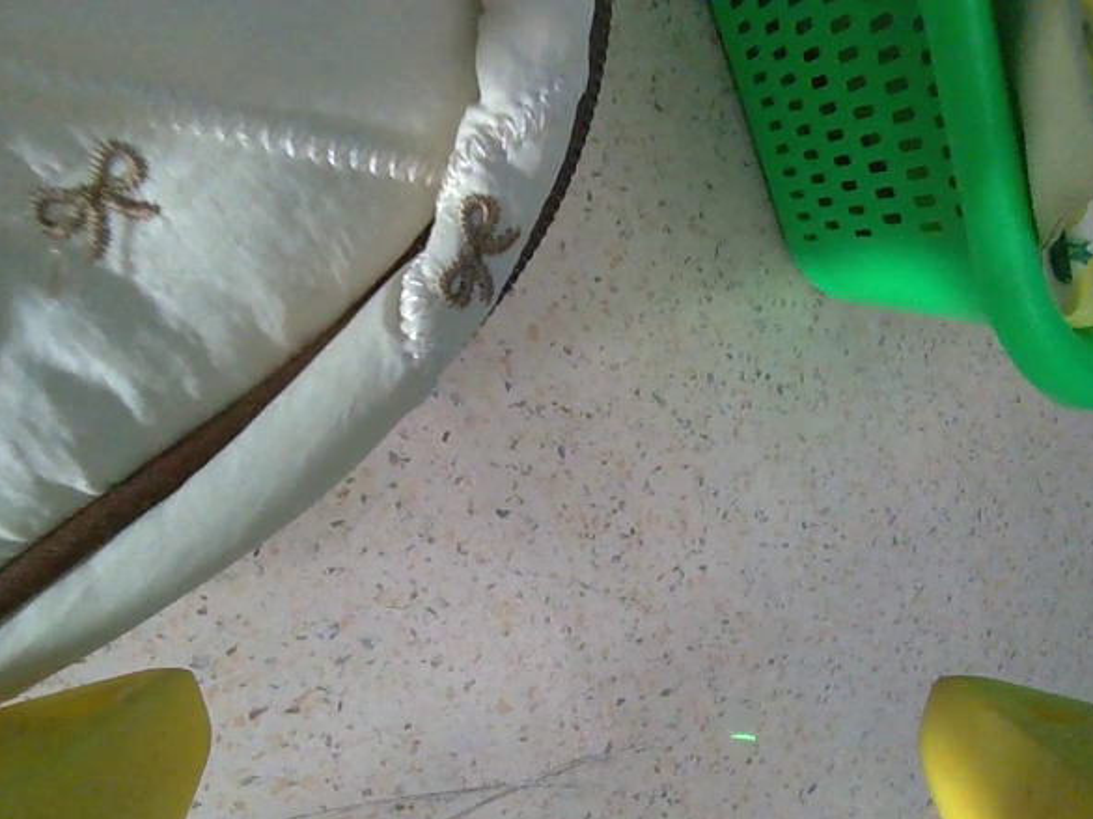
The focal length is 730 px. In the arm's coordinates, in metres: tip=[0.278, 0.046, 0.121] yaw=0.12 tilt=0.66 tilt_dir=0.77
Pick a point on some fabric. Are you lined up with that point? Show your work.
Fabric: pixel (536, 56)
Spot straight below the gripper: (338, 542)
Error right in the picture ≈ -0.006 m (measured parallel to the ground, though from here the point appears right of the landing spot)
Error up in the picture ≈ 0.077 m
Picture right, in the arm's axes = (cos(yaw), sin(yaw)) = (cos(0.12), sin(0.12)) = (0.993, 0.120)
Picture up, in the arm's axes = (-sin(yaw), cos(yaw)) = (-0.120, 0.993)
Move = error right × picture right + error up × picture up = -0.006 × (0.993, 0.120) + 0.077 × (-0.120, 0.993) = (-0.015, 0.076) m
Goal = tip + move = (0.278, 0.046) + (-0.015, 0.076) = (0.263, 0.122) m
Length of the move = √((-0.015)² + 0.076²) = 0.077 m
Lined up (within 0.02 m)? 0.077 ≥ 0.02, so no
